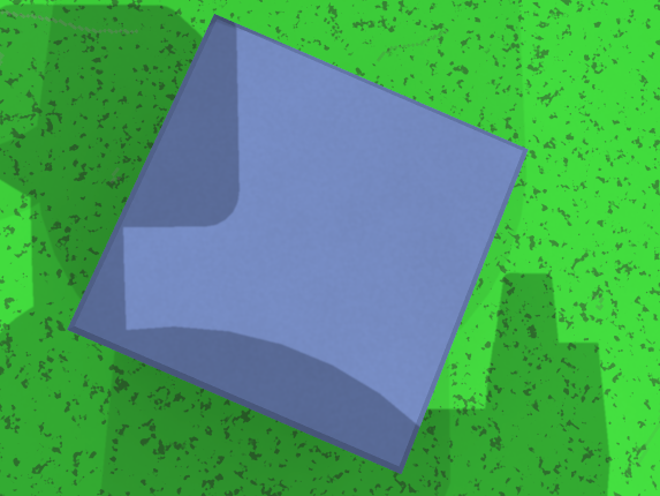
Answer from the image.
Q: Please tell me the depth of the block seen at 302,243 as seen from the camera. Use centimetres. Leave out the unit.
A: 12.3
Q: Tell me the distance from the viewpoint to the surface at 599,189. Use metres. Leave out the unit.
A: 0.183
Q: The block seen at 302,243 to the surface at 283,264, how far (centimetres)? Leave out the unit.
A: 0.4
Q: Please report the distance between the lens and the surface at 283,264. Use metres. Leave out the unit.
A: 0.122
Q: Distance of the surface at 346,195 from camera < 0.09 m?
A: no
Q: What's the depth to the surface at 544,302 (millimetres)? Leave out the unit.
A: 178
